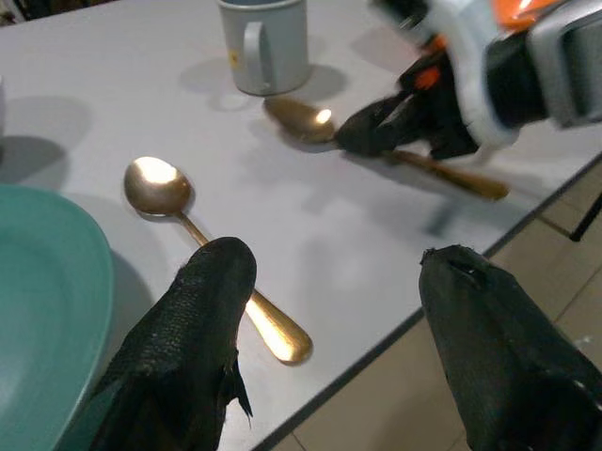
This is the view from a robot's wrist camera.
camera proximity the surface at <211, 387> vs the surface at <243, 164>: The surface at <211, 387>.
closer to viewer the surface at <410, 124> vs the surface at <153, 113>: The surface at <410, 124>.
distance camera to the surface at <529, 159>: 28.4 cm.
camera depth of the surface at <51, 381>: 16.7 cm.
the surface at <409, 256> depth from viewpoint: 22.9 cm.
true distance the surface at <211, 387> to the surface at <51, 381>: 14.0 cm.
